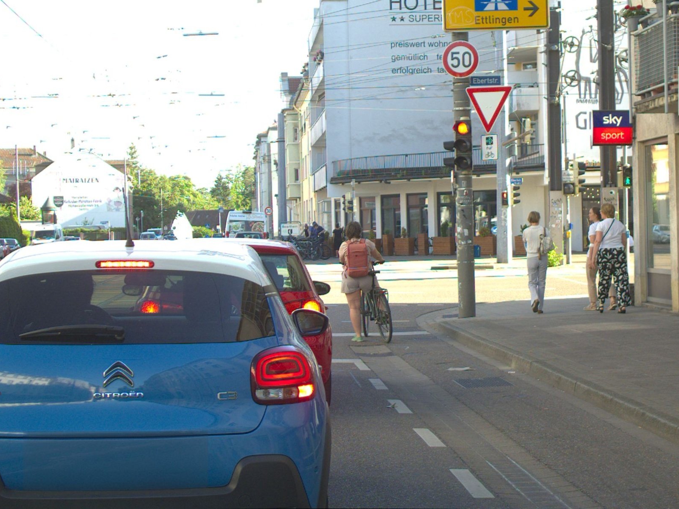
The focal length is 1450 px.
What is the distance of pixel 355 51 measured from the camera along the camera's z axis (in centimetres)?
7400

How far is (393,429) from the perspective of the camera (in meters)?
11.4

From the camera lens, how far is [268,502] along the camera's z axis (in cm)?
562

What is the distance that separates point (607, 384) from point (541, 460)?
132 inches

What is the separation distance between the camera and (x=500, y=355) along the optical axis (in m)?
17.4

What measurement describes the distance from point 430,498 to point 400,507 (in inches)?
14.0

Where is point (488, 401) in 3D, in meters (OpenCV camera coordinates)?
(1.34, 1.32, 13.09)

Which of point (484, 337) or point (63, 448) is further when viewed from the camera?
point (484, 337)

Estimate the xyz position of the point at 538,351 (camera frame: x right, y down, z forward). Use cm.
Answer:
(225, 109, 1646)

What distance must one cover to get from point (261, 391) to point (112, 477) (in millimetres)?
679

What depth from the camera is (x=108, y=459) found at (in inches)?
219

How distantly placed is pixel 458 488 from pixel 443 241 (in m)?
62.0

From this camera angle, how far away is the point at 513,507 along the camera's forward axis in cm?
820

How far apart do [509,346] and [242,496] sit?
39.2 feet

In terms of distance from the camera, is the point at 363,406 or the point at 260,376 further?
the point at 363,406

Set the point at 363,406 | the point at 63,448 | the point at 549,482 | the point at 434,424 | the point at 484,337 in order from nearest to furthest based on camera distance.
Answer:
the point at 63,448, the point at 549,482, the point at 434,424, the point at 363,406, the point at 484,337

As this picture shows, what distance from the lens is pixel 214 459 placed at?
5.56 metres

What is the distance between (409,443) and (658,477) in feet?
7.35

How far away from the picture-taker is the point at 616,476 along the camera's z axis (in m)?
9.05

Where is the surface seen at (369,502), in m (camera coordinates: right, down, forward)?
(0.17, 1.40, 8.27)

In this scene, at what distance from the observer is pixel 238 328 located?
568 centimetres

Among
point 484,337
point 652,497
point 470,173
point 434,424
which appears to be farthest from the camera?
point 470,173

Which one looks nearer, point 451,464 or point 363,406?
point 451,464
